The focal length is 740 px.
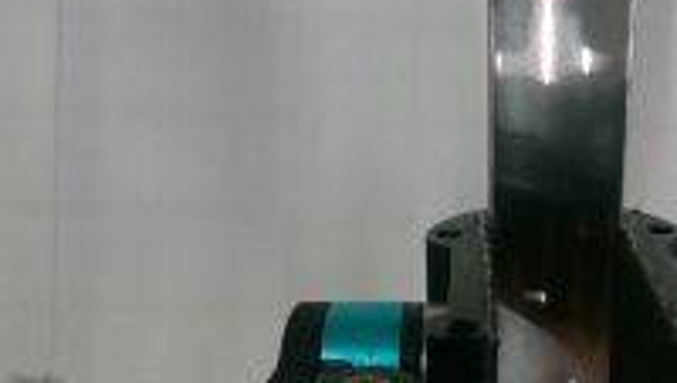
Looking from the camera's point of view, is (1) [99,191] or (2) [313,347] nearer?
(2) [313,347]

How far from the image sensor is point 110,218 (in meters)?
0.157

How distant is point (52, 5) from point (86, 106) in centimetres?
2.1

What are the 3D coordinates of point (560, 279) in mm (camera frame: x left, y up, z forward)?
(-28, -11, 89)

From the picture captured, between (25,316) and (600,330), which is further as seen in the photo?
(25,316)

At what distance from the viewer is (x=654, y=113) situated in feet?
0.459

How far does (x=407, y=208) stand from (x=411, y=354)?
0.231 ft

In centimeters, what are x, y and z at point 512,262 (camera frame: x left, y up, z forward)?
(-2.2, -0.9, 9.0)

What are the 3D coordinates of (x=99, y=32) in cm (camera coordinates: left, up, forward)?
(4.6, 3.1, 15.9)

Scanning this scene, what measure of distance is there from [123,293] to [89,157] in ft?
0.091

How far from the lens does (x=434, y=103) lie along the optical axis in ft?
0.483

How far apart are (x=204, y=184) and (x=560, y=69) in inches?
3.42

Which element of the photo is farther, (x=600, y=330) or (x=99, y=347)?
(x=99, y=347)

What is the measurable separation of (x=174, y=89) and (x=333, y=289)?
0.051 meters

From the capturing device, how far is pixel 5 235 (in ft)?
0.526

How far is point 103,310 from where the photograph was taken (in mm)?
156

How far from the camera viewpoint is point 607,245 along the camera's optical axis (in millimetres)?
87

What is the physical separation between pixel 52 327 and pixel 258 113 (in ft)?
0.195

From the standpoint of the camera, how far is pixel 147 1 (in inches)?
6.22

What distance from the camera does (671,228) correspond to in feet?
0.301

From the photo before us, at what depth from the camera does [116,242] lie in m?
0.156
